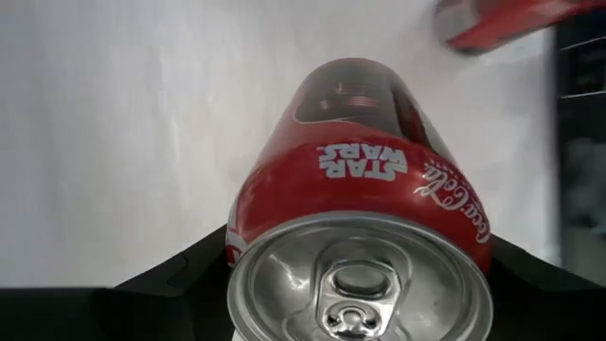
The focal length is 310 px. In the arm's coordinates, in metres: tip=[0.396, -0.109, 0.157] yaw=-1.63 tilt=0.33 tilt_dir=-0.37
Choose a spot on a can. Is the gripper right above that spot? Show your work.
Can: at (365, 208)
Going straight down, the gripper lands at: (333, 226)
Gap right in the image ≈ -0.003 m
Gap up in the image ≈ 0.014 m
Image right, in the arm's axes = (cos(yaw), sin(yaw)) = (cos(-1.63), sin(-1.63)) = (-0.059, -0.998)
Image up, in the arm's axes = (-sin(yaw), cos(yaw)) = (0.998, -0.059)
Move = gap right × image right + gap up × image up = -0.003 × (-0.059, -0.998) + 0.014 × (0.998, -0.059) = (0.014, 0.002) m
Goal = tip + move = (0.396, -0.109) + (0.014, 0.002) = (0.410, -0.107) m
Distance to move = √(0.014² + 0.002²) = 0.014 m
Lined up (within 0.02 m)? 0.014 < 0.02, so yes
